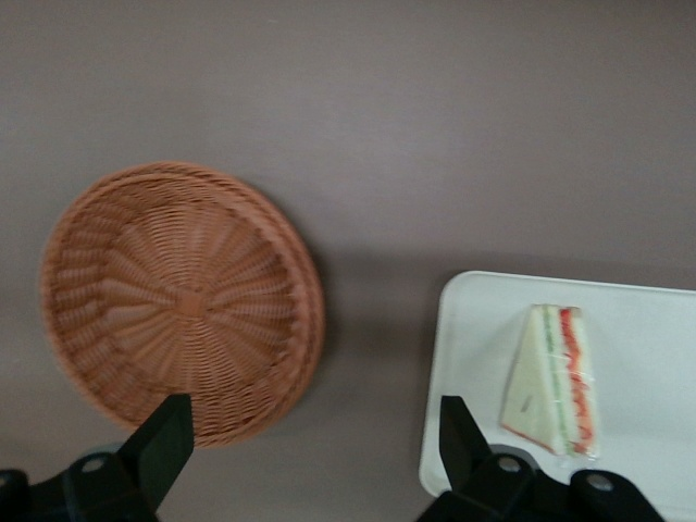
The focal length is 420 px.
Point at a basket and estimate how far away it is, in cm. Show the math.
Pixel: (179, 283)
Edge pixels: (43, 266), (322, 338)
Apparent span = √((322 − 43)² + (338 − 266)²) = 288 px
True span ≈ 28.7 cm
Distance from the camera = focal length × true span ÷ apparent span = 420 × 28.7 ÷ 288 = 41.9 cm
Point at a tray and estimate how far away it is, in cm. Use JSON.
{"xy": [642, 326], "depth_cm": 43.5}
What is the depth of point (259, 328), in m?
0.453
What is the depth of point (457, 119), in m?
0.417
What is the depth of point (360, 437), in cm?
48.2
